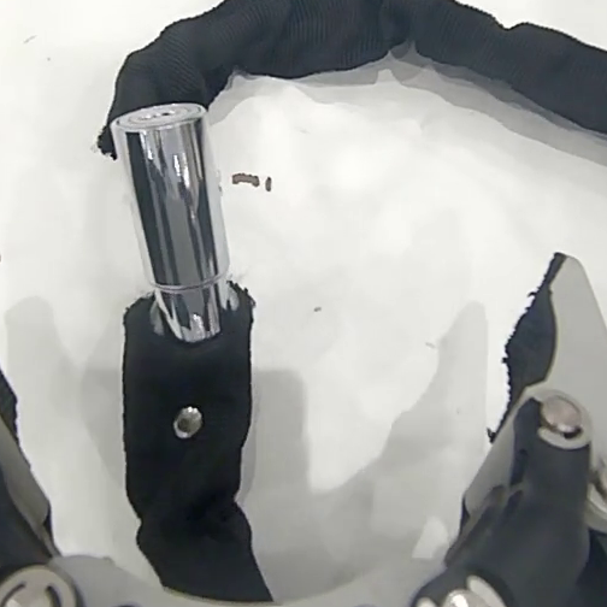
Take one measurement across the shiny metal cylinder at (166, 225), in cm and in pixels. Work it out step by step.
Real size: about 1.7 cm
Endpoints: (137, 230), (220, 216)
Size in the image = sqrt((220 - 137)^2 + (230 - 216)^2) = 84 px
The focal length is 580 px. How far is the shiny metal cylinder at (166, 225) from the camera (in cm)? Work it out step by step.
Distance from the camera = focal length * real size / size in the image = 580 * 1.7 / 84 = 11.7 cm
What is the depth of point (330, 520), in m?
0.14
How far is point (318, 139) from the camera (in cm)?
17.5
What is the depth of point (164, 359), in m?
0.12
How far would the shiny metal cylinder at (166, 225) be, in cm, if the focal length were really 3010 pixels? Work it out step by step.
Distance from the camera = focal length * real size / size in the image = 3010 * 1.7 / 84 = 60.9 cm
